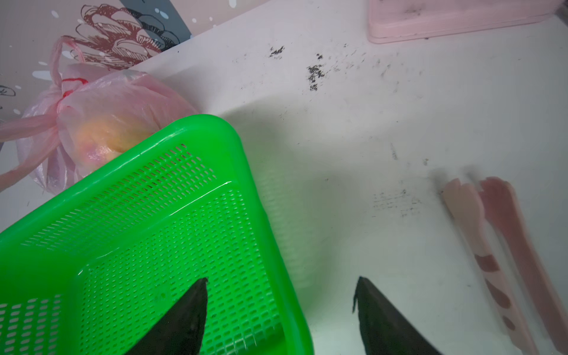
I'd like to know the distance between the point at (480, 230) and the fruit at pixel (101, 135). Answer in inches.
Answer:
distance from the point at (480, 230) to the fruit at pixel (101, 135) is roughly 14.9 inches
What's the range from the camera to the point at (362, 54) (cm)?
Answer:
Seen from the camera, the point at (362, 54) lies at a depth of 29.4 centimeters.
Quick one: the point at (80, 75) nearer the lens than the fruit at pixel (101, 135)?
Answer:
no
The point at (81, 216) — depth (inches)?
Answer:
The camera is separated from the point at (81, 216) by 9.3 inches.
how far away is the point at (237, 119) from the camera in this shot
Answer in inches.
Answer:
In this image, the depth of the point at (237, 119) is roughly 12.8 inches.
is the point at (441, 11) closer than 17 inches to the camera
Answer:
yes
